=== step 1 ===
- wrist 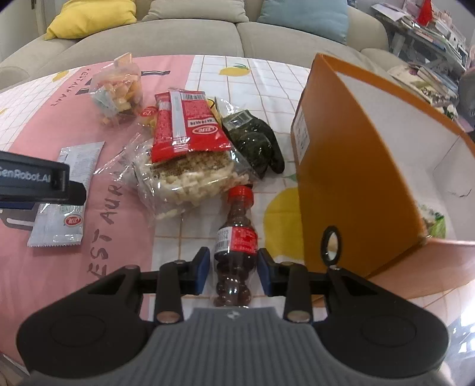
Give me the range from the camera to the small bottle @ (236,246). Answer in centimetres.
13.4 cm.
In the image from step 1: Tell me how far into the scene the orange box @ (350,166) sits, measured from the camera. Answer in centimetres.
12.4 cm.
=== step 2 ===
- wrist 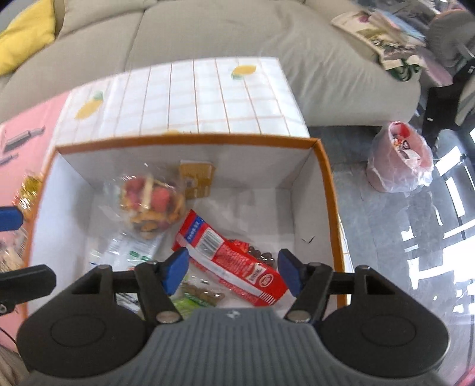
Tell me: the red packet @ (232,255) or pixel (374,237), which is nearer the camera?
The red packet @ (232,255).
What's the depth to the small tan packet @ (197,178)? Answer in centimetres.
26.0 cm.
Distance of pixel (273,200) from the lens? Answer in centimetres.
29.9 cm.
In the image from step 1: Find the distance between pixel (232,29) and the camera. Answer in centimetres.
64.3 cm.
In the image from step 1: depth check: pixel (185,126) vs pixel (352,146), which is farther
Pixel (185,126).
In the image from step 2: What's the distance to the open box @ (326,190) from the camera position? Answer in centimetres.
19.4 cm.
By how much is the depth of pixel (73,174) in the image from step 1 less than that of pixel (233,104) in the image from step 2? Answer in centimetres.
18.5 cm.
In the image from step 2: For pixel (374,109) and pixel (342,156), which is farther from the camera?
Pixel (342,156).
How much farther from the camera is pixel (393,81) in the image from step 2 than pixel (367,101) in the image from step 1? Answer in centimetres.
31.8 cm.
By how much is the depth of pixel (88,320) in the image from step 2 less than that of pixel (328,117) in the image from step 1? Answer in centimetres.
11.3 cm.
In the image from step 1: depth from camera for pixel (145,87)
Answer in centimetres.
31.9 cm.
